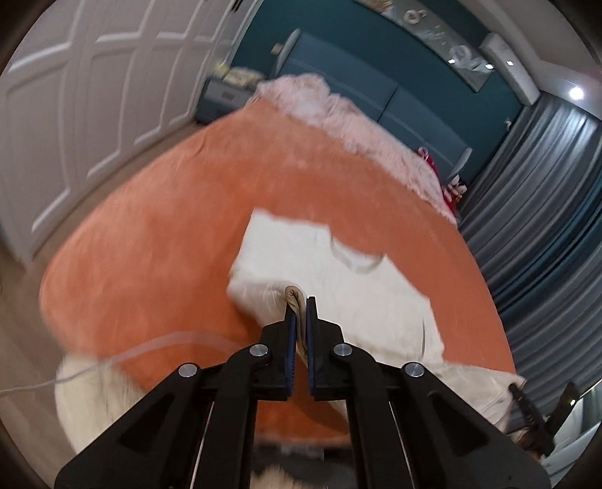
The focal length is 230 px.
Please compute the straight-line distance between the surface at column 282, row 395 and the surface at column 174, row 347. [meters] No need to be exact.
0.27m

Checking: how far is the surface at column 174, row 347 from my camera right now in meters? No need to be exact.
0.26m

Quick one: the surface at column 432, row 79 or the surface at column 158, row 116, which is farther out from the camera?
The surface at column 432, row 79

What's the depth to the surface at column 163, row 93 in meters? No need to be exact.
1.00m

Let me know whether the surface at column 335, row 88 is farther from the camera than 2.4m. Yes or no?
No

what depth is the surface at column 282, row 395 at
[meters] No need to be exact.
0.07m

